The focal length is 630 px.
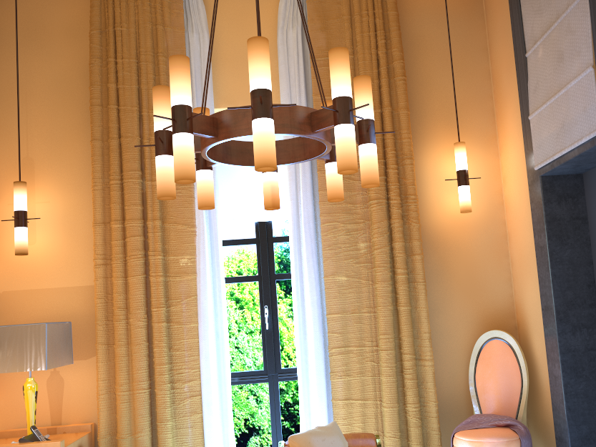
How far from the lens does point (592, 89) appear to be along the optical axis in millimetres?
3359

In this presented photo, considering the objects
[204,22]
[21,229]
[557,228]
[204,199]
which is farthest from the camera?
[204,22]

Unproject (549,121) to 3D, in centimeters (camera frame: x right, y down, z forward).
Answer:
(157, -64, 391)

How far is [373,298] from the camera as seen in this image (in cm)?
468

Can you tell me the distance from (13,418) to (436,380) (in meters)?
3.13

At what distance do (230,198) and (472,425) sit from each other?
251 centimetres

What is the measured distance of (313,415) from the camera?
4.57 meters

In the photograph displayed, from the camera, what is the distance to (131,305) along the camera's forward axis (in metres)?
4.56

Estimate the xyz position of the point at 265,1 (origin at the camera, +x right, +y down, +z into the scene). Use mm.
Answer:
(-254, -1767, 5132)

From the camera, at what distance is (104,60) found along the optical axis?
4884 mm

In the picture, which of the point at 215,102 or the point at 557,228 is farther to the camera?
the point at 215,102

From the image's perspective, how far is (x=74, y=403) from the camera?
4677 mm

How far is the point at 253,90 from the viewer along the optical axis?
253 cm

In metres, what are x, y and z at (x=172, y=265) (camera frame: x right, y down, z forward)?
(-0.92, 0.31, 4.67)

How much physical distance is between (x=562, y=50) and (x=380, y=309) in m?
2.10

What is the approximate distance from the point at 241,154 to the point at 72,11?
8.80 feet

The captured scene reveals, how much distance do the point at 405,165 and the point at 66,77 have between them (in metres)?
2.70

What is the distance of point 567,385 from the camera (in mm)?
3946

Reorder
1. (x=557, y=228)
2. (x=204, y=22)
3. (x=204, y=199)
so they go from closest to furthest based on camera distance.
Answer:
(x=204, y=199)
(x=557, y=228)
(x=204, y=22)

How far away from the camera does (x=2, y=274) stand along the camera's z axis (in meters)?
4.80

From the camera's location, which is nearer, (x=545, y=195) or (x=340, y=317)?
(x=545, y=195)

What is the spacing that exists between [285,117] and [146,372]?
2.54 meters
